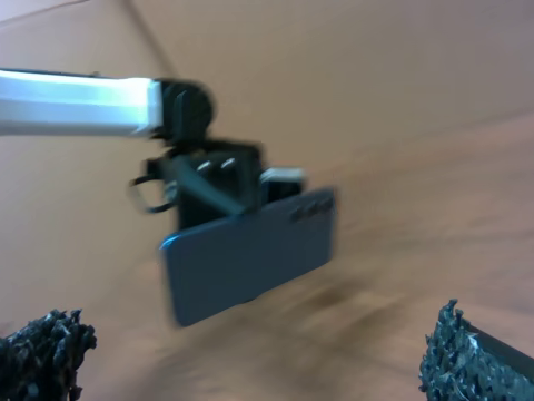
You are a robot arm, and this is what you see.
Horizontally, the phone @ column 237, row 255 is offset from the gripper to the left.
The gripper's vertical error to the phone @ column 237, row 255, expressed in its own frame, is 7.7 centimetres down.
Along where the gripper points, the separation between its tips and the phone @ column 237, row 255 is 15.3 centimetres.
